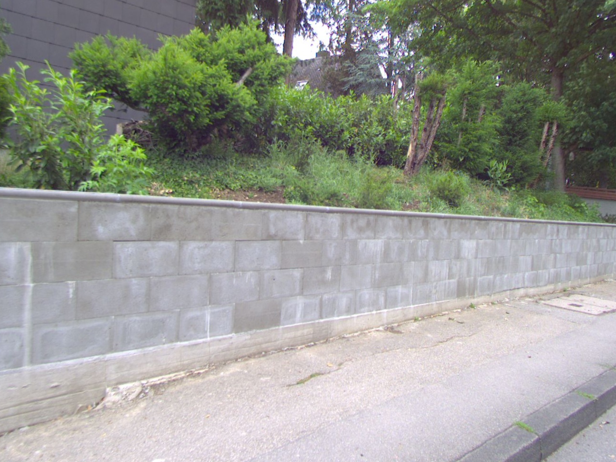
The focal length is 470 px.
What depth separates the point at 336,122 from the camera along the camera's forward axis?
31.6 feet

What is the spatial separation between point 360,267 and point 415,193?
443 centimetres

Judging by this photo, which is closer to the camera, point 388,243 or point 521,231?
point 388,243

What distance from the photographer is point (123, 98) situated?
238 inches

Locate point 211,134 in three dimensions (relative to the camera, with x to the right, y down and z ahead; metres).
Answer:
(-1.48, -1.42, 7.13)

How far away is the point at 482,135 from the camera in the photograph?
1121 centimetres

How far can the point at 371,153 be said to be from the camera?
1138cm

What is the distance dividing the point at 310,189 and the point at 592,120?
46.1 ft

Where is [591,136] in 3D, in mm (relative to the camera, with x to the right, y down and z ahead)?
(9525, -3055, 15965)

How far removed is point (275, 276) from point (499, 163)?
9992 millimetres

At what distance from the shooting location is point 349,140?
34.1 ft

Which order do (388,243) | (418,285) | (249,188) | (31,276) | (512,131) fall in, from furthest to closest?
(512,131), (249,188), (418,285), (388,243), (31,276)

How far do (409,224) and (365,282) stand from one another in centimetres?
95

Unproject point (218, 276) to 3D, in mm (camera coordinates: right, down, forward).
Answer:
(-716, 346, 3757)

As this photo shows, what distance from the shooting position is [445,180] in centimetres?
865

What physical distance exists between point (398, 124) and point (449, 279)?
225 inches

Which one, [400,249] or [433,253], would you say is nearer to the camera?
[400,249]

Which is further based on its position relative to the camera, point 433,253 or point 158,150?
point 158,150

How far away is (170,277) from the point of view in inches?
138

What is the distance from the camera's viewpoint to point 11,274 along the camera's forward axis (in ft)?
9.20

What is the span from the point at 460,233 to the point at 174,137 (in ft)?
13.3

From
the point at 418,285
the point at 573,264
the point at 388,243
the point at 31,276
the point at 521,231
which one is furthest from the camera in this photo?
the point at 573,264

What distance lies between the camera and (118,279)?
3.23 metres
